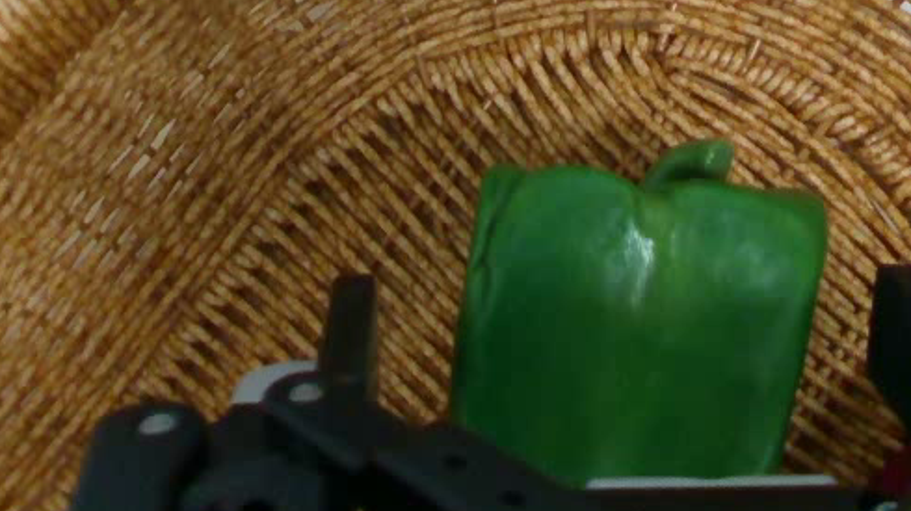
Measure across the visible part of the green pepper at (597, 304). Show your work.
Physical size ~ 5.7 cm
Endpoints: (466, 283), (809, 338)
Size in pixels = sqrt((809 - 466)**2 + (338 - 283)**2) = 347 px
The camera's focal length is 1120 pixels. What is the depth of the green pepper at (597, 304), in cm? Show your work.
Depth = focal length * physical size / size in pixels = 1120 * 5.7 / 347 = 18.4 cm
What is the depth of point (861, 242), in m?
0.24
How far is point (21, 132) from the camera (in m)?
0.22
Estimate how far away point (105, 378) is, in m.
0.26
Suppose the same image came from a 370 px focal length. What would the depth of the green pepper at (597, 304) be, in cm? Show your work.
Depth = focal length * physical size / size in pixels = 370 * 5.7 / 347 = 6.1 cm
